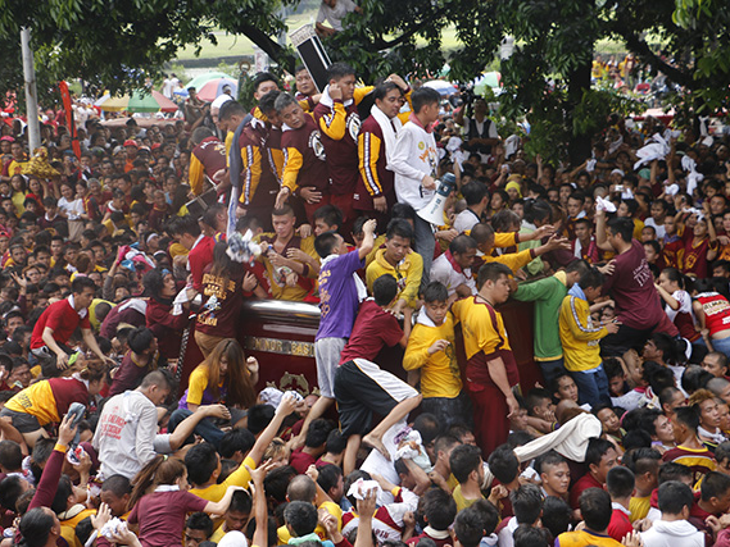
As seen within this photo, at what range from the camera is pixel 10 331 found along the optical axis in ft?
37.1

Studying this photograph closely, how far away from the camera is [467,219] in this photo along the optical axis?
8.97 m

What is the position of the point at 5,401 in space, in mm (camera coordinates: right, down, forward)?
(-3373, 1205, 8664)

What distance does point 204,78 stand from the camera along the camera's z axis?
114 feet

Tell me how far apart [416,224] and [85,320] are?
4284mm

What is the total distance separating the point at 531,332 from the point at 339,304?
82.9 inches

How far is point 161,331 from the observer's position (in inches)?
370

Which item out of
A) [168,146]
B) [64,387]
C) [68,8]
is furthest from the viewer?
[168,146]

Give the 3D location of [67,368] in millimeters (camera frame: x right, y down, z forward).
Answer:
(-3116, 994, 9654)

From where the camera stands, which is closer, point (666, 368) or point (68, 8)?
point (666, 368)

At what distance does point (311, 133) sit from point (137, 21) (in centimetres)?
725

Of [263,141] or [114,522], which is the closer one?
[114,522]

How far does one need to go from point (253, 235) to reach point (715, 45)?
6.09 m

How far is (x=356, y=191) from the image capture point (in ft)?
29.7

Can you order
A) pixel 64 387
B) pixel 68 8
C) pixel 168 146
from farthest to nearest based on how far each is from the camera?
pixel 168 146 > pixel 68 8 > pixel 64 387

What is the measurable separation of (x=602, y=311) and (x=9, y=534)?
568cm

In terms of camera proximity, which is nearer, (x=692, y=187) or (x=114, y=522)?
(x=114, y=522)

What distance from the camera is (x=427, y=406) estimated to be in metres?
7.90

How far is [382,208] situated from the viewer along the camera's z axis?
8780 mm

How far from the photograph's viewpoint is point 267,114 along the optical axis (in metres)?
9.07

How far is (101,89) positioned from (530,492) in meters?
19.2

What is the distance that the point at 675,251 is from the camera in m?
12.0

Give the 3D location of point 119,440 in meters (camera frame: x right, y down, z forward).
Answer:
(-1.88, 1.28, 7.06)
